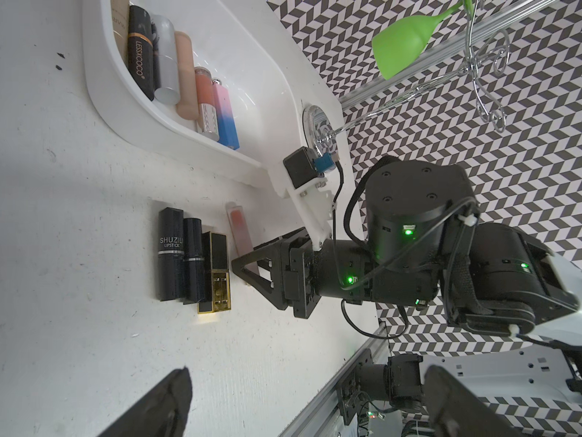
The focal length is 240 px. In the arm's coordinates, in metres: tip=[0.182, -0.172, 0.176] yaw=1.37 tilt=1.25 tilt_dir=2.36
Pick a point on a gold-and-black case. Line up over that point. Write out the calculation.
Gold-and-black case: at (215, 272)
Going straight down, the gripper lands at: (100, 368)
Offset right in the picture ~ 0.070 m
Offset up in the picture ~ 0.081 m
Picture right, in the arm's axes = (cos(yaw), sin(yaw)) = (cos(1.37), sin(1.37)) = (0.199, 0.980)
Picture up, in the arm's axes = (-sin(yaw), cos(yaw)) = (-0.980, 0.199)
Move = offset right * picture right + offset up * picture up = 0.070 * (0.199, 0.980) + 0.081 * (-0.980, 0.199) = (-0.065, 0.085) m
New position = tip + move = (0.182, -0.172) + (-0.065, 0.085) = (0.117, -0.087) m
Length of the move = sqrt((-0.065)**2 + 0.085**2) = 0.107 m
Lined up already (within 0.02 m)? 0.107 >= 0.02, so no
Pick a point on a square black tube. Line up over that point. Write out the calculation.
Square black tube: at (171, 254)
Going straight down, the gripper lands at: (100, 368)
Offset right in the picture ~ 0.023 m
Offset up in the picture ~ 0.085 m
Picture right, in the arm's axes = (cos(yaw), sin(yaw)) = (cos(1.37), sin(1.37)) = (0.199, 0.980)
Picture up, in the arm's axes = (-sin(yaw), cos(yaw)) = (-0.980, 0.199)
Move = offset right * picture right + offset up * picture up = 0.023 * (0.199, 0.980) + 0.085 * (-0.980, 0.199) = (-0.079, 0.039) m
New position = tip + move = (0.182, -0.172) + (-0.079, 0.039) = (0.103, -0.133) m
Length of the move = sqrt((-0.079)**2 + 0.039**2) = 0.088 m
Lined up already (within 0.02 m)? 0.088 >= 0.02, so no
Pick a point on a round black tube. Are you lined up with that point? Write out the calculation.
Round black tube: at (194, 260)
Going straight down, the gripper lands at: (100, 368)
Offset right in the picture ~ 0.046 m
Offset up in the picture ~ 0.086 m
Picture right, in the arm's axes = (cos(yaw), sin(yaw)) = (cos(1.37), sin(1.37)) = (0.199, 0.980)
Picture up, in the arm's axes = (-sin(yaw), cos(yaw)) = (-0.980, 0.199)
Move = offset right * picture right + offset up * picture up = 0.046 * (0.199, 0.980) + 0.086 * (-0.980, 0.199) = (-0.075, 0.062) m
New position = tip + move = (0.182, -0.172) + (-0.075, 0.062) = (0.107, -0.110) m
Length of the move = sqrt((-0.075)**2 + 0.062**2) = 0.097 m
Lined up (within 0.02 m)? 0.097 >= 0.02, so no
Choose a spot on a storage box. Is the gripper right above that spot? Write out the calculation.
Storage box: at (258, 56)
Going straight down, the gripper lands at: (100, 368)
Offset right in the picture ~ 0.051 m
Offset up in the picture ~ 0.348 m
Picture right, in the arm's axes = (cos(yaw), sin(yaw)) = (cos(1.37), sin(1.37)) = (0.199, 0.980)
Picture up, in the arm's axes = (-sin(yaw), cos(yaw)) = (-0.980, 0.199)
Move = offset right * picture right + offset up * picture up = 0.051 * (0.199, 0.980) + 0.348 * (-0.980, 0.199) = (-0.331, 0.119) m
New position = tip + move = (0.182, -0.172) + (-0.331, 0.119) = (-0.149, -0.053) m
Length of the move = sqrt((-0.331)**2 + 0.119**2) = 0.352 m
Lined up (within 0.02 m)? 0.352 >= 0.02, so no
